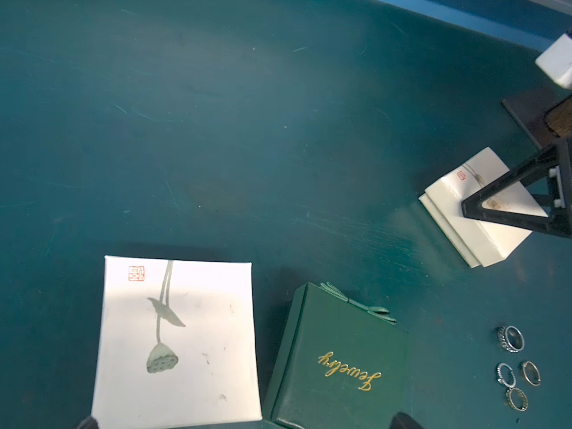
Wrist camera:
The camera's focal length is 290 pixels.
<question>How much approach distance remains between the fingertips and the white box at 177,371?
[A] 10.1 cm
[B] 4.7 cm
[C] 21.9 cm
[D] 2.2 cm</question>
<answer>B</answer>
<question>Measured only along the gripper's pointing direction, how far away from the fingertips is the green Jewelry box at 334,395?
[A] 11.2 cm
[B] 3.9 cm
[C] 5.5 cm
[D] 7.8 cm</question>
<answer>C</answer>
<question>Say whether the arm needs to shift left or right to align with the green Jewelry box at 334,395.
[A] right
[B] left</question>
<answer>A</answer>
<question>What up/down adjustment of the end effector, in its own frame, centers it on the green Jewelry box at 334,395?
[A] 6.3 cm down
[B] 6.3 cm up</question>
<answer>A</answer>
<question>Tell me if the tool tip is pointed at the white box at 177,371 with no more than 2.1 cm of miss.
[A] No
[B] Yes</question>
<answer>A</answer>
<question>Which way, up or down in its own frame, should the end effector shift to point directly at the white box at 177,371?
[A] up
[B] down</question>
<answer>B</answer>
